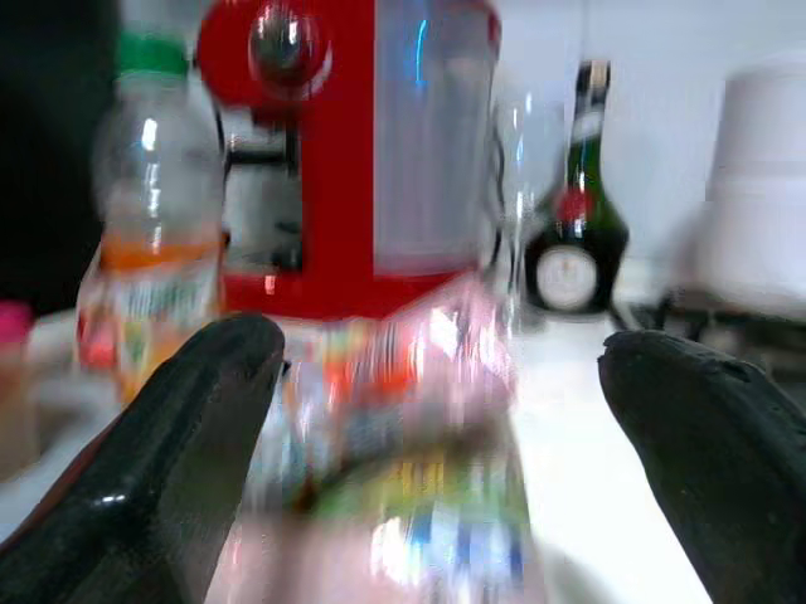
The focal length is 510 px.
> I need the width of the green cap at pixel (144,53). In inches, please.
0.6
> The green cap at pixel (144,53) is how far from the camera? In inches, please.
8.7
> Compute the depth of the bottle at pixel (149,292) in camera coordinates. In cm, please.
22.9
